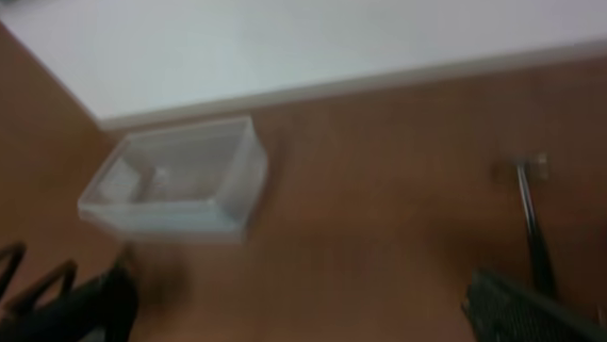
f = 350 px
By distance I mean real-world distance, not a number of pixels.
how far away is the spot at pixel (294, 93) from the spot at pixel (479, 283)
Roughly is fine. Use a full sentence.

The vector from the spot at pixel (479, 283) to the spot at pixel (294, 93) has a length of 29 in.

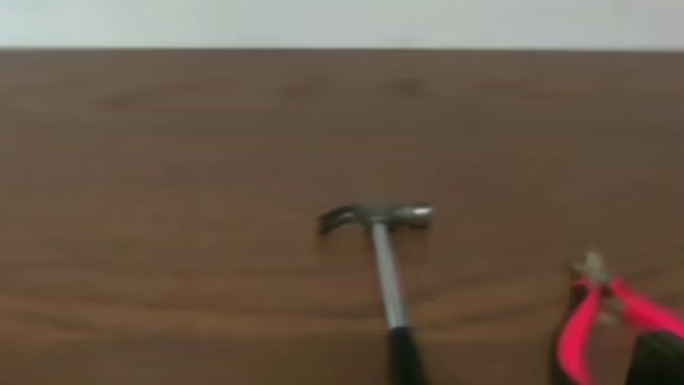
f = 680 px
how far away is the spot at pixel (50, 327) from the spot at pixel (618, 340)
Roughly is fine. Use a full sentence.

The vector from the spot at pixel (618, 340) to the spot at pixel (50, 327) has a length of 11 in.

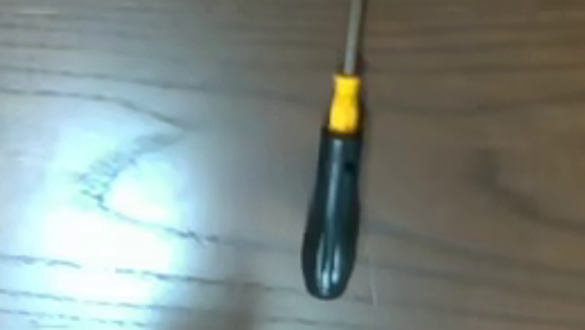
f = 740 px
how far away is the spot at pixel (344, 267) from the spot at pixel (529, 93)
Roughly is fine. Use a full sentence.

The vector from the spot at pixel (529, 93) to the spot at pixel (344, 267) has a length of 4 in.

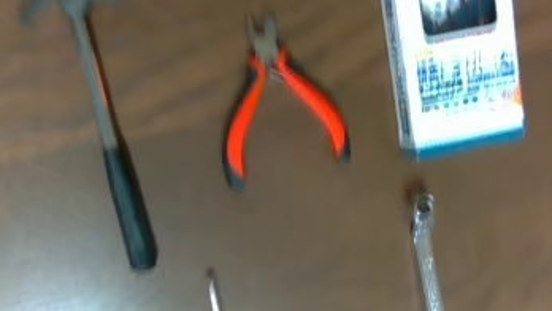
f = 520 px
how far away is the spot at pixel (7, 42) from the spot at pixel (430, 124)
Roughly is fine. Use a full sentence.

The vector from the spot at pixel (430, 124) to the spot at pixel (7, 42) has a length of 10 in.

